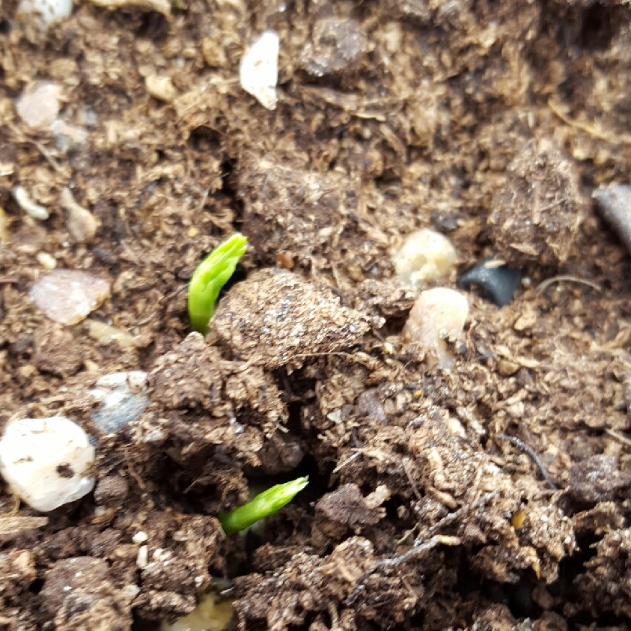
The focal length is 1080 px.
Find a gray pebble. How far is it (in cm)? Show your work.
Position in the image: (119, 400)
Edges: (99, 427), (140, 370)
Apparent size = √((140 − 99)² + (427 − 370)²) = 70 px
True size ≈ 1.1 cm
Depth = focal length × true size ÷ apparent size = 1080 × 1.1 ÷ 70 = 17.0 cm
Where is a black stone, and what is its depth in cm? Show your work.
Position in the image: (492, 281)
Edges: (459, 277), (518, 286)
Apparent size = √((518 − 459)² + (286 − 277)²) = 60 px
True size ≈ 1.0 cm
Depth = focal length × true size ÷ apparent size = 1080 × 1.0 ÷ 60 = 18.0 cm
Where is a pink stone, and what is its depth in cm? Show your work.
Position in the image: (68, 294)
Edges: (29, 298), (109, 291)
Apparent size = √((109 − 29)² + (298 − 291)²) = 80 px
True size ≈ 1.3 cm
Depth = focal length × true size ÷ apparent size = 1080 × 1.3 ÷ 80 = 17.6 cm
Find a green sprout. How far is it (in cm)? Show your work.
Position in the image: (213, 280)
Edges: (191, 323), (238, 231)
Apparent size = √((238 − 191)² + (323 − 231)²) = 103 px
True size ≈ 1.6 cm
Depth = focal length × true size ÷ apparent size = 1080 × 1.6 ÷ 103 = 16.8 cm
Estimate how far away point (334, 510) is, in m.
0.158
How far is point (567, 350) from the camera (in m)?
0.178
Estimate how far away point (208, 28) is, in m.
0.186
